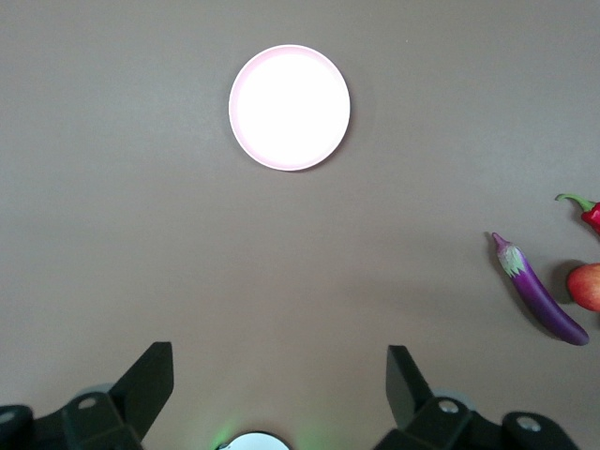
Input: If the eggplant were picked up and set down at the plate at (291, 97), which way would it have moved across the image: left or right?
Output: left
Input: Is the plate at (291, 97) narrow enough to fit in a gripper that opens to 30 centimeters?
Output: yes
Input: The plate at (291, 97) is the goal: which vertical direction on screen gets the eggplant there?
Output: up
